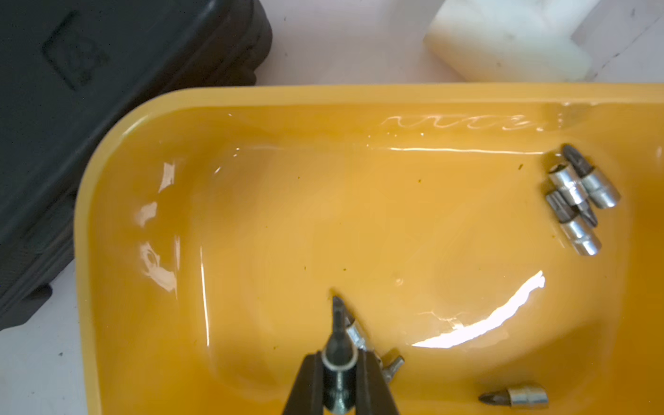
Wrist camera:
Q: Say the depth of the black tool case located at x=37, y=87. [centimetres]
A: The depth is 11.1 cm.
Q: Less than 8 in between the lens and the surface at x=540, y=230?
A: Yep
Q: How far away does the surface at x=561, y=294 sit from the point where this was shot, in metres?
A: 0.164 m, roughly.
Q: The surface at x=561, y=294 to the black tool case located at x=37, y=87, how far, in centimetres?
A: I'd say 24.1 cm.
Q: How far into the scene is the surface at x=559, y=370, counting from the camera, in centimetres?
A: Estimated at 16.9 cm.
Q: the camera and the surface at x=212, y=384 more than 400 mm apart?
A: Nope
